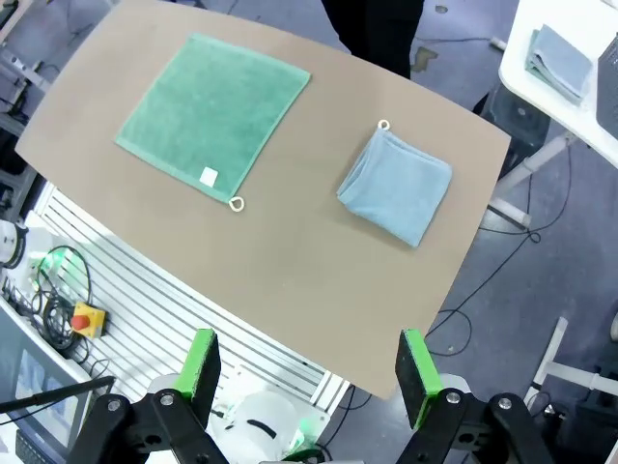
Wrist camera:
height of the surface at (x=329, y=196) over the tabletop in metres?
Relative to the tabletop, the height of the surface at (x=329, y=196) is 0.000 meters.
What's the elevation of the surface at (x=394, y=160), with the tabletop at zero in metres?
The surface at (x=394, y=160) is 0.035 meters above the tabletop.
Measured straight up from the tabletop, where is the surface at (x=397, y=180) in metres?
The surface at (x=397, y=180) is 0.035 meters above the tabletop.
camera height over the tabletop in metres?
The camera is 0.637 meters above the tabletop.
